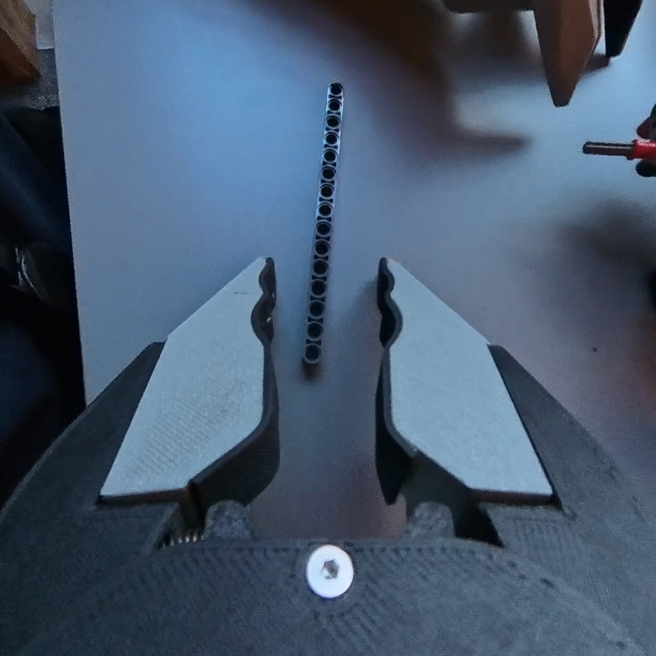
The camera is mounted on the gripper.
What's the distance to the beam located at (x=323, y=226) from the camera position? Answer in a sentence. From the viewpoint of this photo, the beam located at (x=323, y=226) is 154 mm away.
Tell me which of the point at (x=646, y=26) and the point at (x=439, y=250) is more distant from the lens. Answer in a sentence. From the camera's viewpoint, the farther of the point at (x=646, y=26) and the point at (x=439, y=250) is the point at (x=646, y=26).
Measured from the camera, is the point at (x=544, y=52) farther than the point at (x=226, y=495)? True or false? true
